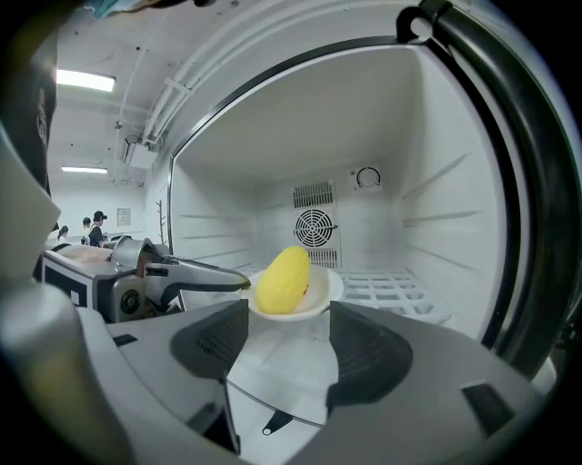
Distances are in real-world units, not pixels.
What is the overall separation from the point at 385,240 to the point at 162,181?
244.8cm

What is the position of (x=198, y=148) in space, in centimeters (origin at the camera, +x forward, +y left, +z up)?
(17.9, 14.2, 13.5)

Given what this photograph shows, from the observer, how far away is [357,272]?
0.230 metres

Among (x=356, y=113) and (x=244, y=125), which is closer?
(x=356, y=113)

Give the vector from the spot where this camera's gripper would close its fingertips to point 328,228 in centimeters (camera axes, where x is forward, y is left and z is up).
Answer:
(16.8, -9.2, 6.1)

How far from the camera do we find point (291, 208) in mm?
315

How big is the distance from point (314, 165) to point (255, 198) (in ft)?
0.575

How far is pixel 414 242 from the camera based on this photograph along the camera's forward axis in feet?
0.513

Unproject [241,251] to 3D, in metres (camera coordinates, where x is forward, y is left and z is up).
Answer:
(0.330, 0.113, -0.047)

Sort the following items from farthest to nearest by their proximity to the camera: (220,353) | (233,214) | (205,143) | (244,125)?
1. (233,214)
2. (205,143)
3. (244,125)
4. (220,353)

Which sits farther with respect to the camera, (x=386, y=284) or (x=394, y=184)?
(x=394, y=184)

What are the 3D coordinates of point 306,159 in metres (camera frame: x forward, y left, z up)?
(0.248, -0.037, 0.142)

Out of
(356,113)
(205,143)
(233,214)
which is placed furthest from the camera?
(233,214)

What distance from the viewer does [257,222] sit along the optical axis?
363mm

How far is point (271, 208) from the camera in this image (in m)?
0.341

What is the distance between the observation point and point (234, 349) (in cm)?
8.0

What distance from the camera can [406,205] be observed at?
0.579ft

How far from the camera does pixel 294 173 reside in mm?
297

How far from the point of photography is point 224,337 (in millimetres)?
72

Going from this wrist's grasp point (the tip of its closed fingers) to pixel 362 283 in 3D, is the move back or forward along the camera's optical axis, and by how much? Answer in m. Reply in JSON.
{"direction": "forward", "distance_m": 0.067}

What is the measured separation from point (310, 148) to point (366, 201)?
14.4 centimetres

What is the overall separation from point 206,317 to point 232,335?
0.029m

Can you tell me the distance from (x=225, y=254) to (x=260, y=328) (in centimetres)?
20.6

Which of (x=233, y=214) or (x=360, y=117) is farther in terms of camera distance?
(x=233, y=214)

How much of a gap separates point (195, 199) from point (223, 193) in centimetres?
6.9

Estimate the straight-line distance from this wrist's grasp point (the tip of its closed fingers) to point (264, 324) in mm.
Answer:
290

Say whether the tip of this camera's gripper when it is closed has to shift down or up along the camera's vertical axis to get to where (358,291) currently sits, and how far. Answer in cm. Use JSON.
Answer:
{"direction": "down", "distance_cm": 2.1}
